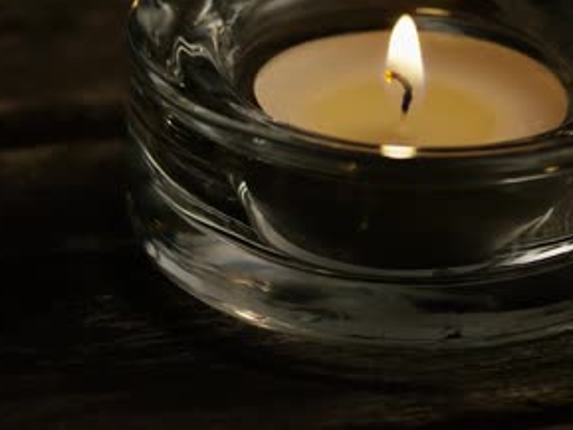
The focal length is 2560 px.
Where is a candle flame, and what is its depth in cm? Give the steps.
Location: (405, 62)
Opposite edges: (403, 16), (407, 111)
Size in pixels = sqrt((407 - 403)**2 + (111 - 16)**2) = 95 px
Physical size ~ 1.2 cm
Depth = focal length * physical size / size in pixels = 2560 * 1.2 / 95 = 32.3 cm
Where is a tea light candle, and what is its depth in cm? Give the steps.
Location: (409, 92)
Opposite edges: (254, 84), (564, 96)
Size in pixels = sqrt((564 - 254)**2 + (96 - 84)**2) = 310 px
Physical size ~ 4.0 cm
Depth = focal length * physical size / size in pixels = 2560 * 4.0 / 310 = 33.0 cm
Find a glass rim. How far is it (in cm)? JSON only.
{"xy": [453, 157], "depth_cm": 29.0}
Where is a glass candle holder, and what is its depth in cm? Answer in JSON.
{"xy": [395, 197], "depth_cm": 29.3}
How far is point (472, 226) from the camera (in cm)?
29.6
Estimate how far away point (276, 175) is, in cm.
29.8
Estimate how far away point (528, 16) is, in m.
0.339
